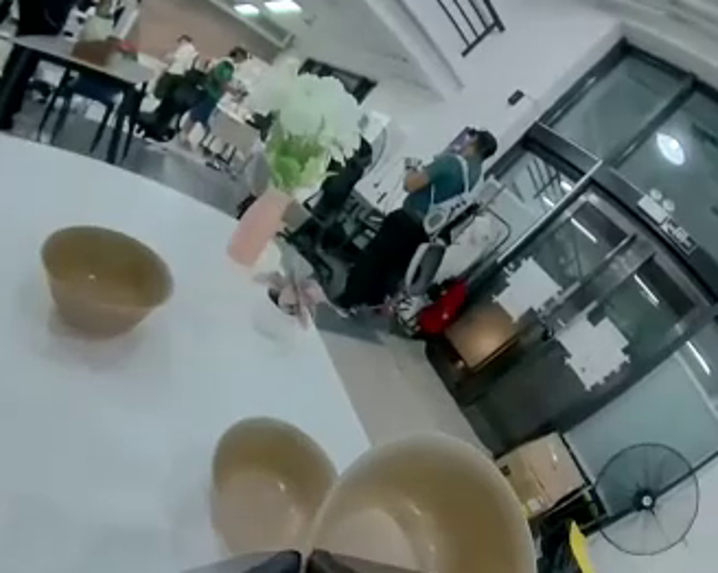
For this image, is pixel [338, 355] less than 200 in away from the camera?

Yes.

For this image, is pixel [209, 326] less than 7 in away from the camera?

No.

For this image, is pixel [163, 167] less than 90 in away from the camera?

No.

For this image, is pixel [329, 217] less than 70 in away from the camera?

No.

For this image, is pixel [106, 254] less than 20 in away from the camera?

Yes.

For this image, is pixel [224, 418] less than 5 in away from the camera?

No.

